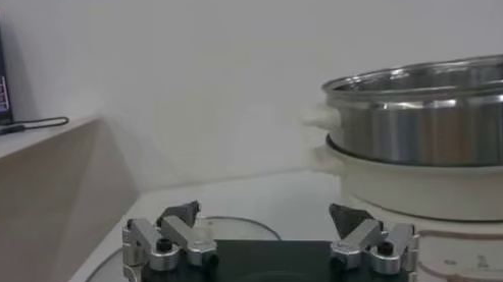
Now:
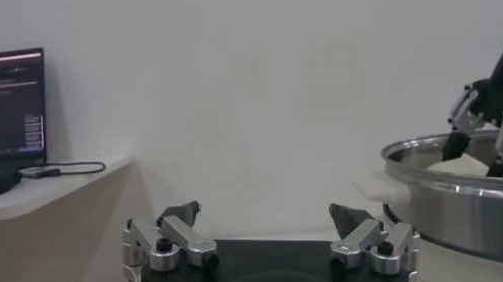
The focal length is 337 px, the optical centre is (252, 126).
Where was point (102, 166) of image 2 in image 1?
[65, 120]
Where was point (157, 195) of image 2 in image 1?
[127, 149]
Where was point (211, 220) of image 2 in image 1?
[182, 169]
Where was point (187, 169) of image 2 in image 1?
[154, 122]
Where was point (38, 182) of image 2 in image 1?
[2, 138]
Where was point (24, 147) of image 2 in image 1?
out of view
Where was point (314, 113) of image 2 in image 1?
[274, 59]
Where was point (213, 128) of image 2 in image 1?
[177, 80]
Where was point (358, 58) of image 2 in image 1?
[314, 2]
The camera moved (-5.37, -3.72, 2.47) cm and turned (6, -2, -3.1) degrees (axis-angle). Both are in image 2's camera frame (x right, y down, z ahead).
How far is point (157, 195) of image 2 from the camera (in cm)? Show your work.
Same point in image 1: (127, 149)
Lens distortion: small
Corrected for the turn = (127, 149) rotated by (-6, 2, 3.1) degrees = (137, 178)
Parallax in x = 137 - 157 = -20 px
Pixels from centre = 137 - 252 = -115 px
Depth = (focal length · move right - pixels from centre · move ahead) / parallax = (337 · (-5.37) - (-115) · 2.47) / (-20) = (-1809.69 - (-284.05)) / (-20) = -1525.64 / (-20) = 76.3 cm
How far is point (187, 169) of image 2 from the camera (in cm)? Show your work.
Same point in image 1: (154, 122)
Lens distortion: small
Corrected for the turn = (154, 122) rotated by (-6, 2, 3.1) degrees = (166, 152)
Parallax in x = 166 - 187 = -21 px
Pixels from centre = 166 - 252 = -86 px
Depth = (focal length · move right - pixels from centre · move ahead) / parallax = (337 · (-5.37) - (-86) · 2.47) / (-21) = (-1809.69 - (-212.42)) / (-21) = -1597.27 / (-21) = 76.1 cm
